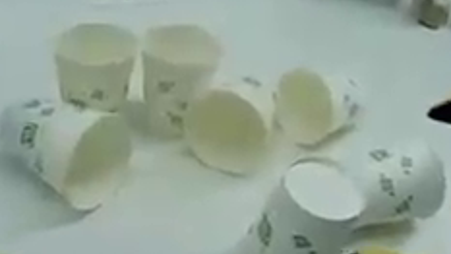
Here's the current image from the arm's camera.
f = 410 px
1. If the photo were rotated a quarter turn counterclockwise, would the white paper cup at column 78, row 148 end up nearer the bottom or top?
bottom
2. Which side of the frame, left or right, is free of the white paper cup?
right
